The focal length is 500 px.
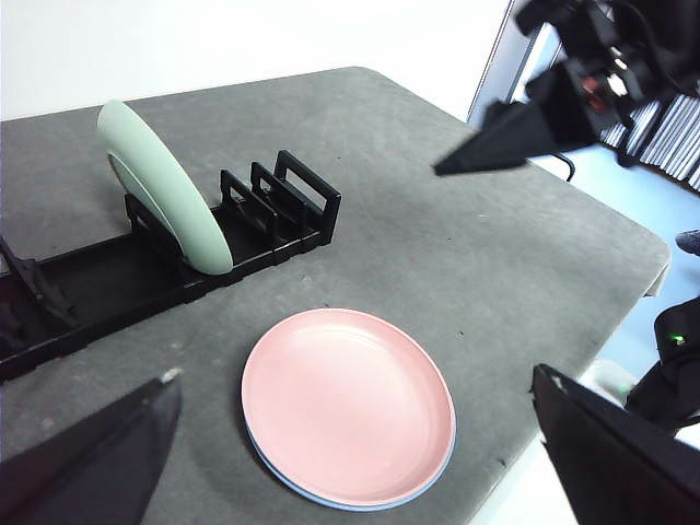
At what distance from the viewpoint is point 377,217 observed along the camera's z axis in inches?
29.42

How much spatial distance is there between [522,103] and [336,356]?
0.309 m

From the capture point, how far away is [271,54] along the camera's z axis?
998 millimetres

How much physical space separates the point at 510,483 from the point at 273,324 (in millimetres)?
286

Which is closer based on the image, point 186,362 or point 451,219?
point 186,362

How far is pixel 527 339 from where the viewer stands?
62.2 cm

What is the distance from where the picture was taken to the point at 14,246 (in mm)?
545

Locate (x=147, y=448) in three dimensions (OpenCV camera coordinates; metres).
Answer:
(-0.045, 0.039, 0.106)

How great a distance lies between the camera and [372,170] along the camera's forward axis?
0.849m

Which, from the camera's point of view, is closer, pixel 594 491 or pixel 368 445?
pixel 594 491

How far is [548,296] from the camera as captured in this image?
69.6 cm

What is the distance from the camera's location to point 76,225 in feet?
1.934

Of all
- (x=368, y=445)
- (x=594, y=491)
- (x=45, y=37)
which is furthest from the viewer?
(x=45, y=37)

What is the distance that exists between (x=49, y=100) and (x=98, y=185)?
20.5 centimetres

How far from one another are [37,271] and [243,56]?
614mm

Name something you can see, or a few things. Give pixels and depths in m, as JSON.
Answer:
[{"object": "rack", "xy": [142, 263], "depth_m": 0.560}]

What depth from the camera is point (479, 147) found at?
33.1cm

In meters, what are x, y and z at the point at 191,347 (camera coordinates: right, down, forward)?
(-0.167, 0.084, 0.500)
